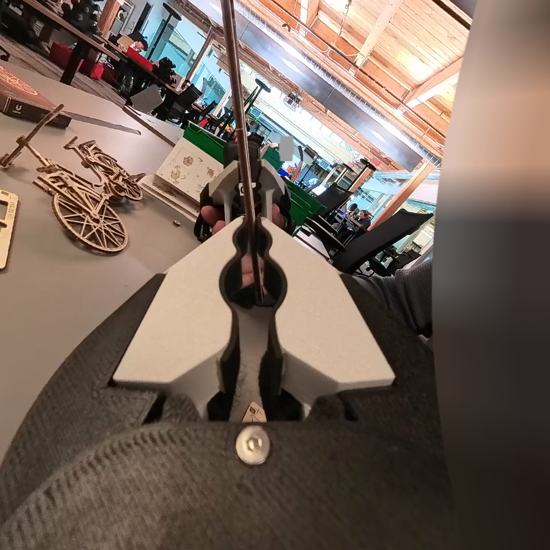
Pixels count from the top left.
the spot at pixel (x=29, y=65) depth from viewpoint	299.4 cm.
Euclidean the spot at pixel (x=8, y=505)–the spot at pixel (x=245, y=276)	24.9 cm.
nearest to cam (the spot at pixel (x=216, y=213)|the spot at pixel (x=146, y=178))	The spot at pixel (x=216, y=213).
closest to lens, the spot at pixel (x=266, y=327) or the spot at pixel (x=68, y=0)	The spot at pixel (x=266, y=327).
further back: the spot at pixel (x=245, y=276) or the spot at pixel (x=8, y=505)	The spot at pixel (x=245, y=276).
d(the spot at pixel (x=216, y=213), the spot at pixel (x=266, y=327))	13.0 cm.
